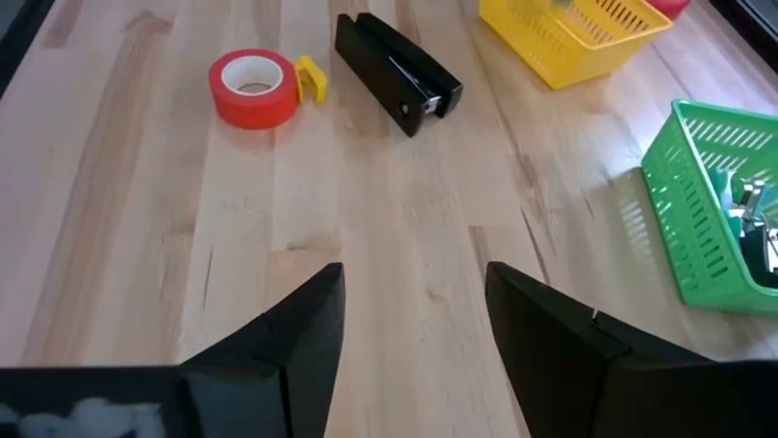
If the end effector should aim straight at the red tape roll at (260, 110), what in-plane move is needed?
98 mm to the left; 30 mm up
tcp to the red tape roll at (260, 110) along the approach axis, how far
~189 mm
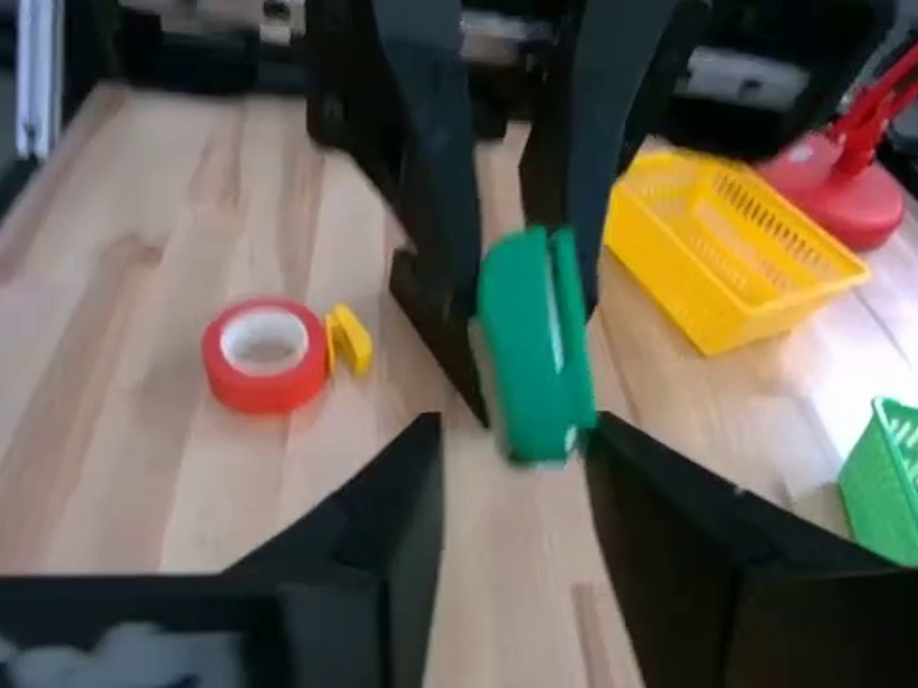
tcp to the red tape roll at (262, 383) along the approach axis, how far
~178 mm
